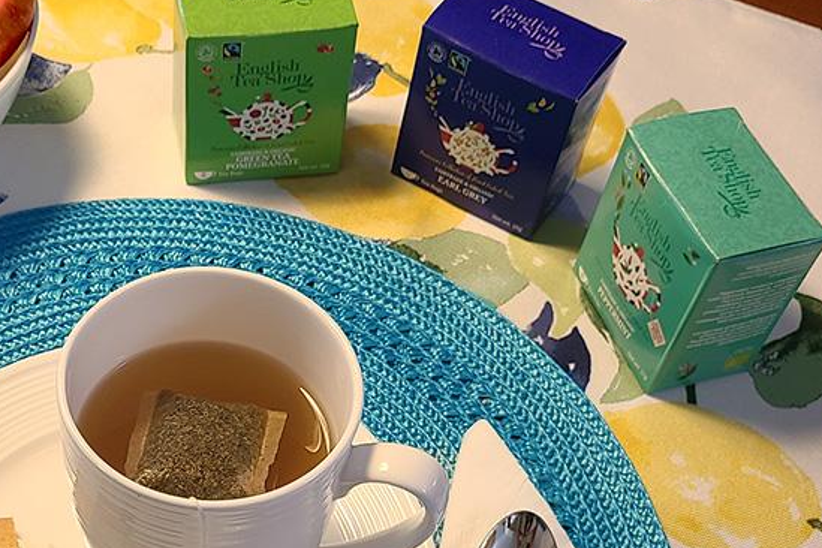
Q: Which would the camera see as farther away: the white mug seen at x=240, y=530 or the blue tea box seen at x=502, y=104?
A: The blue tea box
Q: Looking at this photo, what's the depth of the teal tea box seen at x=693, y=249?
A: Roughly 665 mm
